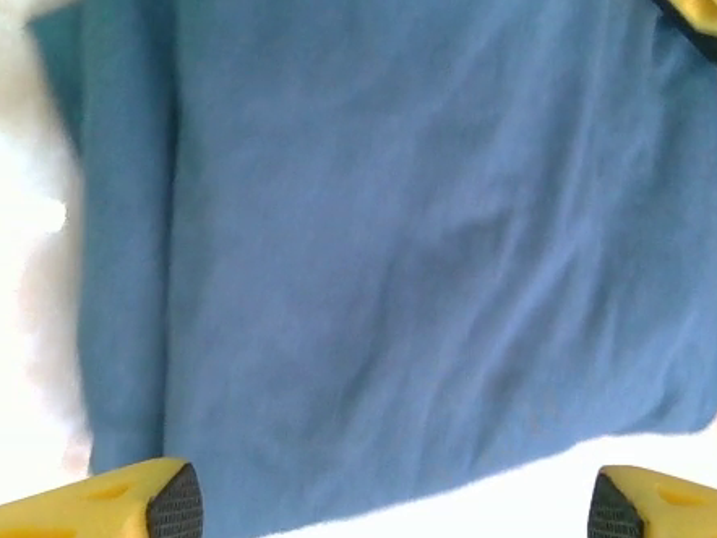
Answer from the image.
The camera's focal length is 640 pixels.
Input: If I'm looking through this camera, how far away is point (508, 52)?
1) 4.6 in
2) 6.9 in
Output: 2)
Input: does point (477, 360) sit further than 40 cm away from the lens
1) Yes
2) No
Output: 2)
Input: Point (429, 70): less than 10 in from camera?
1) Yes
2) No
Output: 1)
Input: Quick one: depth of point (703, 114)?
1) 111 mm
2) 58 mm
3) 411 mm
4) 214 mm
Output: 4)
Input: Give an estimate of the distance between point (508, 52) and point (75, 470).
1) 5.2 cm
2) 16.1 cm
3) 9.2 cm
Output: 2)
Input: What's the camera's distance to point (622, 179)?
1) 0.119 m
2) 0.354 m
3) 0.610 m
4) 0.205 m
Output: 4)
